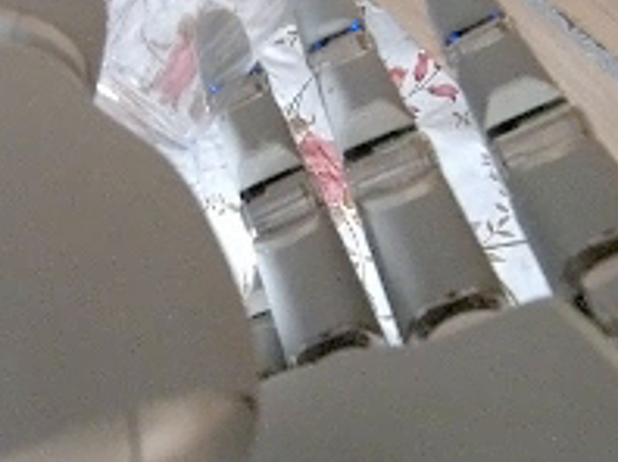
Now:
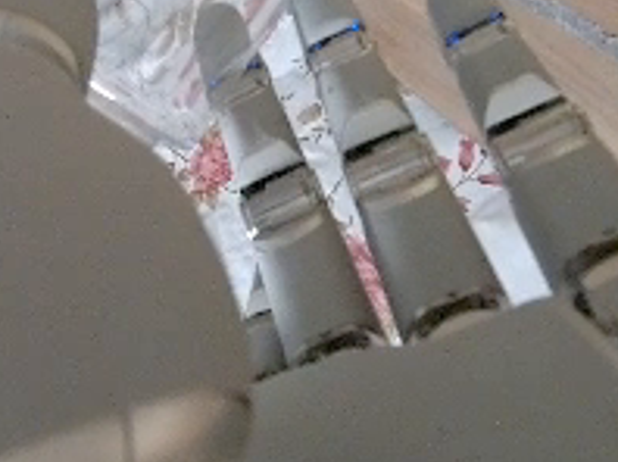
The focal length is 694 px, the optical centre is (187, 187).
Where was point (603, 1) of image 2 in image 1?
out of view
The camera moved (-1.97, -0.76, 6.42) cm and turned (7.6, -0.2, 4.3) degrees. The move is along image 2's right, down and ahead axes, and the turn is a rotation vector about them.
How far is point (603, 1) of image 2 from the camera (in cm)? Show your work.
Same point in image 1: out of view, so can't triangulate
Depth: about 25.3 cm
